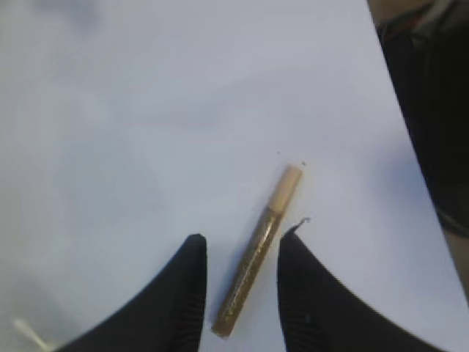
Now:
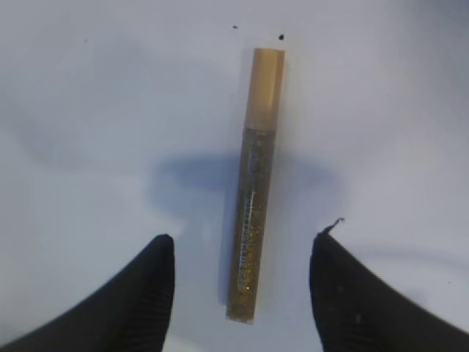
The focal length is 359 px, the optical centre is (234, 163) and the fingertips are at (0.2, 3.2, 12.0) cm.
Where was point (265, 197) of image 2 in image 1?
[264, 254]
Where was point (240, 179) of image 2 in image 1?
[252, 236]
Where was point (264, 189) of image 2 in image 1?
[265, 248]
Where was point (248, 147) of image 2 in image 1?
[264, 218]
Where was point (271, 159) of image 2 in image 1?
[275, 231]
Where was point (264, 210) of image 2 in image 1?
[260, 263]
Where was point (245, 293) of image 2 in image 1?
[230, 315]
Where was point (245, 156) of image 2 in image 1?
[261, 224]
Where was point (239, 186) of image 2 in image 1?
[250, 241]
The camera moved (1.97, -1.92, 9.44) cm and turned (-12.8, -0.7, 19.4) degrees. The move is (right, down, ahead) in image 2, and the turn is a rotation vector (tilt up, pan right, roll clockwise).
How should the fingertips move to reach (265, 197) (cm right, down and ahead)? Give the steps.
Same point in image 1: (264, 254)
Lens distortion: small
Corrected for the turn = (264, 254) rotated by (12.8, 0.7, -19.4) degrees = (282, 158)
Parallax in y = 158 − 197 = -39 px
Pixels from centre = 158 − 163 = -5 px
Depth = (focal length × move down − pixels from centre × move ahead) ÷ parallax = (359 × (-1.92) − (-5) × 9.44) ÷ (-39) = (-689.28 − (-47.2)) ÷ (-39) = -642.08 ÷ (-39) = 16.5 cm
Right of the camera = (x − centre x) × depth ÷ focal length = (265 − 234) × 16.5 ÷ 359 = 1.4 cm
Down from the camera = (y − centre y) × depth ÷ focal length = (197 − 163) × 16.5 ÷ 359 = 1.6 cm
From the fingertips = (right, down, depth) − fingertips = (1.4, 1.6, 16.5) − (0.2, 3.2, 12.0) = (1.2, -1.6, 4.5) cm
If I closed now, would that point be between the fingertips? no
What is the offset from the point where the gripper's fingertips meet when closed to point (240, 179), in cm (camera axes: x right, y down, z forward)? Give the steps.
Same point in image 1: (252, 236)
Lens distortion: small
Corrected for the turn = (252, 236) rotated by (12.8, 0.7, -19.4) degrees = (265, 146)
Parallax in y = 146 − 179 = -33 px
Pixels from centre = 146 − 163 = -17 px
Depth = (focal length × move down − pixels from centre × move ahead) ÷ parallax = (359 × (-1.92) − (-17) × 9.44) ÷ (-33) = (-689.28 − (-160.48)) ÷ (-33) = -528.8 ÷ (-33) = 16.0 cm
Right of the camera = (x − centre x) × depth ÷ focal length = (240 − 234) × 16.0 ÷ 359 = 0.3 cm
Down from the camera = (y − centre y) × depth ÷ focal length = (179 − 163) × 16.0 ÷ 359 = 0.7 cm
From the fingertips = (right, down, depth) − fingertips = (0.3, 0.7, 16.0) − (0.2, 3.2, 12.0) = (0.1, -2.5, 4.0) cm
If I closed now, would that point be between the fingertips? no
